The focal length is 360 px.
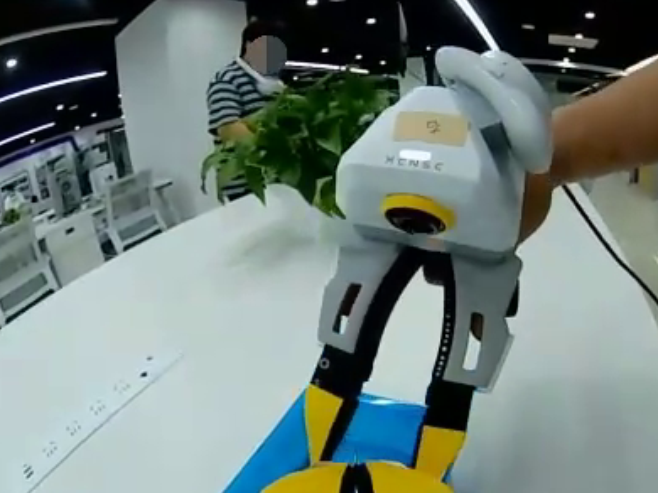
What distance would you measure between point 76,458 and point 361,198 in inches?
14.67

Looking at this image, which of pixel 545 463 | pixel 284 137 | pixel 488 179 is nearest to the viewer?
pixel 488 179

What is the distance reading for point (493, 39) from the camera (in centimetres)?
447.4

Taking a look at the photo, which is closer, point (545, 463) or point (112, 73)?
point (545, 463)

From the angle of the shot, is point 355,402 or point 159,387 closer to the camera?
point 355,402

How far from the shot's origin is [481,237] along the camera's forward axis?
128 millimetres

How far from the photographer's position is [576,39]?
12.625 ft

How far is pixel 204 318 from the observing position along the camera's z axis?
0.49 m

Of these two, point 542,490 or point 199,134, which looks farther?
point 199,134

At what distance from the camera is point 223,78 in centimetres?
133.2

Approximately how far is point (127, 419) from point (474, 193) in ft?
1.26

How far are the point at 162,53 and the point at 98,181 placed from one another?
1296mm

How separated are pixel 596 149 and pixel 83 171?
5706 mm

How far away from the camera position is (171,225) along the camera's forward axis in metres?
2.73

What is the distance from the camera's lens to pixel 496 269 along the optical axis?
0.15m

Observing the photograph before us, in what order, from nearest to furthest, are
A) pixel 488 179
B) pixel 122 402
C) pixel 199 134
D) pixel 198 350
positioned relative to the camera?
pixel 488 179, pixel 122 402, pixel 198 350, pixel 199 134

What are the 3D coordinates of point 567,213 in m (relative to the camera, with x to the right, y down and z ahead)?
(0.591, -0.105, 0.749)

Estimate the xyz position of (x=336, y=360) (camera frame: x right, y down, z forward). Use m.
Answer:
(0.003, 0.056, 0.170)

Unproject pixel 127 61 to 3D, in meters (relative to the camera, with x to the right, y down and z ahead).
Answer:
(-2.053, -1.966, 2.869)

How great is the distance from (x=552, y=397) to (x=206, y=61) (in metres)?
3.58

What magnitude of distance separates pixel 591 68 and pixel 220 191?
6421mm

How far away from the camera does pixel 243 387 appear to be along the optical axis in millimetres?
341

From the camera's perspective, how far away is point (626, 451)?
0.18m
